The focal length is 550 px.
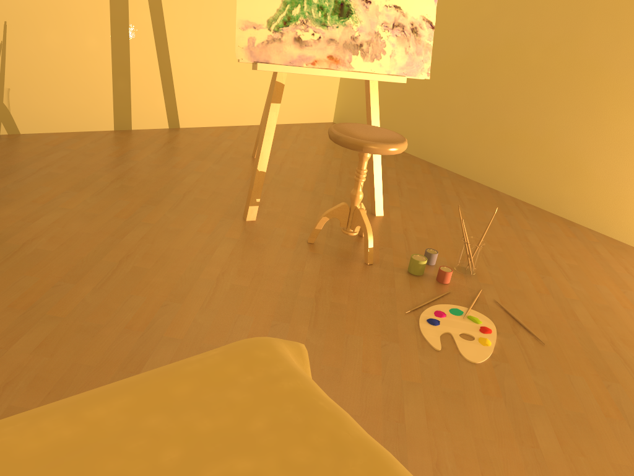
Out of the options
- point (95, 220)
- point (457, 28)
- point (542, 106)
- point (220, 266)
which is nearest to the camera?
point (220, 266)

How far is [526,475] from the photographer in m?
1.46

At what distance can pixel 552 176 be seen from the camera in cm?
350

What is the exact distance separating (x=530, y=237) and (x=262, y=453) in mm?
2603

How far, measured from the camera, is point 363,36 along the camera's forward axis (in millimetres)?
2645

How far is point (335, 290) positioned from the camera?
2.21 m

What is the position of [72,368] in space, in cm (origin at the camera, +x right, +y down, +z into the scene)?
(-70, 37, 157)

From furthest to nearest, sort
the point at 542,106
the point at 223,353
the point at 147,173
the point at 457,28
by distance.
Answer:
the point at 457,28 → the point at 542,106 → the point at 147,173 → the point at 223,353

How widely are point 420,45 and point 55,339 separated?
2.16 meters

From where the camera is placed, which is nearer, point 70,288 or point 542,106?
point 70,288

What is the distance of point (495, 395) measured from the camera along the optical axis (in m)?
1.75

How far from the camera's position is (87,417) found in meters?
0.86

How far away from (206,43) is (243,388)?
11.2ft

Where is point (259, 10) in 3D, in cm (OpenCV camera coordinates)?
(-25, -99, 240)

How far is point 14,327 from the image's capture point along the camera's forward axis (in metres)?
1.69

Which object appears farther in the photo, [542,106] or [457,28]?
[457,28]

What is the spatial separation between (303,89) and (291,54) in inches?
84.3

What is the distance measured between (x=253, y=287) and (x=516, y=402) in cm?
102

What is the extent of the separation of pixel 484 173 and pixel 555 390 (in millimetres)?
2294

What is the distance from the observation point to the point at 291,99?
15.0ft

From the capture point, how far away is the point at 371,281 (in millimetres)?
2323

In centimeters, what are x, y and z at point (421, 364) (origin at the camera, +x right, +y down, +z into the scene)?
(35, 42, 184)

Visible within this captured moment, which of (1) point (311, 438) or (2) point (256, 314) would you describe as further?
(2) point (256, 314)
